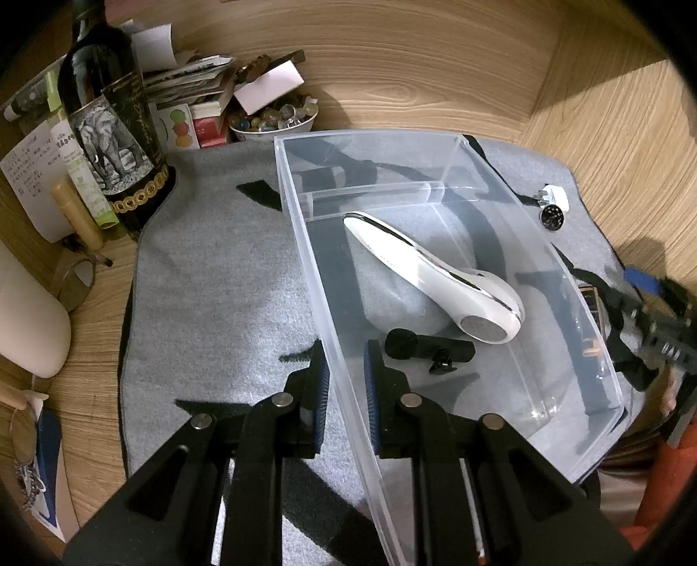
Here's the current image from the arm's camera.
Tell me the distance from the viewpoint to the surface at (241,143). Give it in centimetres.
around 24 cm
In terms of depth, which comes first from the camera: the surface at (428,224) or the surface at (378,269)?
the surface at (378,269)
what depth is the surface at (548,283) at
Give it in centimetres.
around 15 cm
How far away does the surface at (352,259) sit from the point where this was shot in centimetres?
around 21 cm
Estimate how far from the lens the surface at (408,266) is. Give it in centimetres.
around 18 cm
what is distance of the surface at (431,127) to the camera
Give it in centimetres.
around 38 cm
